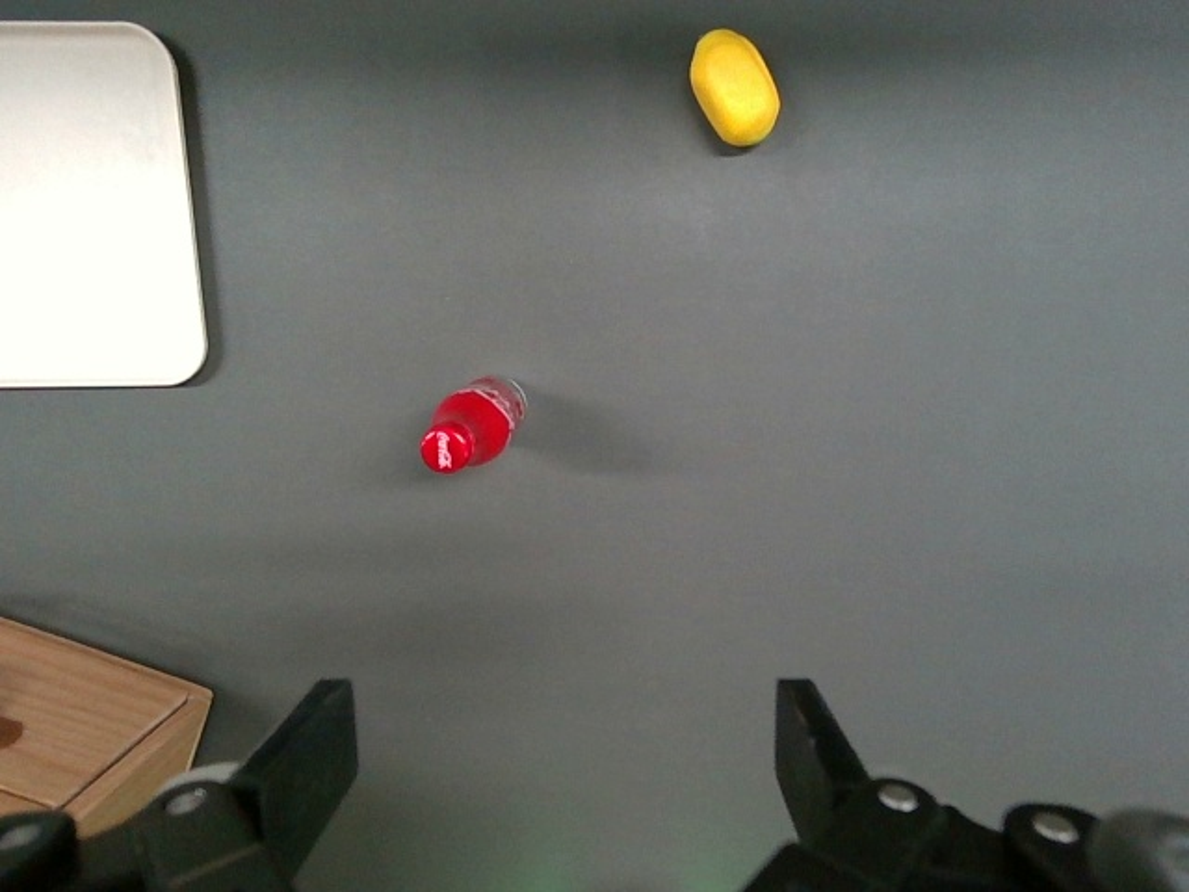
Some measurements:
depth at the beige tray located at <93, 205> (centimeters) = 55.5
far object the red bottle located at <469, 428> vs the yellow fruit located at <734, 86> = yellow fruit
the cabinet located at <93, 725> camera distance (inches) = 21.2
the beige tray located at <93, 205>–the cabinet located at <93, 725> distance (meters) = 0.402
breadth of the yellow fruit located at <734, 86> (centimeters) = 5.5
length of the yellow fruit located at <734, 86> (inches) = 3.3
